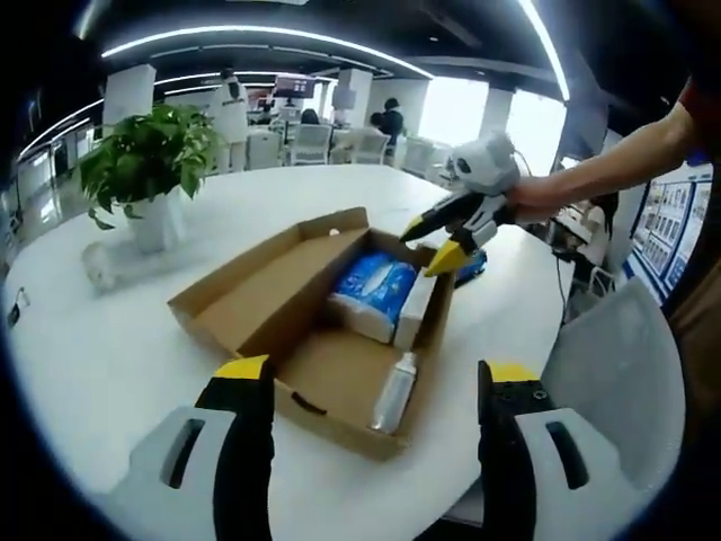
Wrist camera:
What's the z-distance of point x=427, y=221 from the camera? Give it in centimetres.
~33.5 centimetres
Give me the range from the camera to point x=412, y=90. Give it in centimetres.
~514.0 centimetres
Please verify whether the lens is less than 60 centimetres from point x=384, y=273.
yes
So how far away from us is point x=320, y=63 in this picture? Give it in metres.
~4.625 metres
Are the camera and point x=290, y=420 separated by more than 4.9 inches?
yes
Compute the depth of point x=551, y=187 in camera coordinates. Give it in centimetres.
~24.0 centimetres
